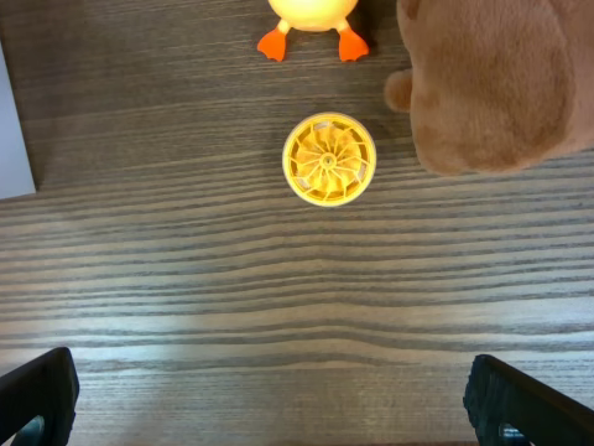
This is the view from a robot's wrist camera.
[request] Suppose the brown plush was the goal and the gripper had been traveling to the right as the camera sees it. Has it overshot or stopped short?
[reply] stopped short
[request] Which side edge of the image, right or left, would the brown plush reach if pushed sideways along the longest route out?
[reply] left
